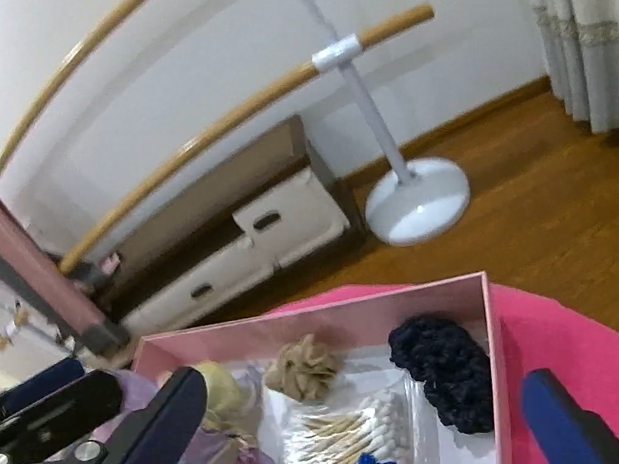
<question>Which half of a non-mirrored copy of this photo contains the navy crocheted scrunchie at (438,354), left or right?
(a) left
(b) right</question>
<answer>b</answer>
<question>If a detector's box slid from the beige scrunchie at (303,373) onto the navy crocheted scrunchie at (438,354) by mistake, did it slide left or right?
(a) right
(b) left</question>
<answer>a</answer>
